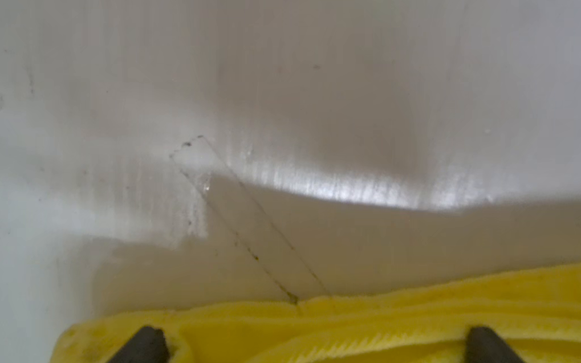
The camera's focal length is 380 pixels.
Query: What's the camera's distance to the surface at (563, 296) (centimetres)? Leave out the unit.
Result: 10.0
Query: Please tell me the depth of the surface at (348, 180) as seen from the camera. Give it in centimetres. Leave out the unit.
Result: 10.4
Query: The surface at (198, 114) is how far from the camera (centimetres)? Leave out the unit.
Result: 9.9
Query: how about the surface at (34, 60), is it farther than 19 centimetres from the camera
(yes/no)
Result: No
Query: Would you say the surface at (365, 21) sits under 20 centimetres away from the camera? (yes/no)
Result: Yes
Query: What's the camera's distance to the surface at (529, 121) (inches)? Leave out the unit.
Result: 3.6
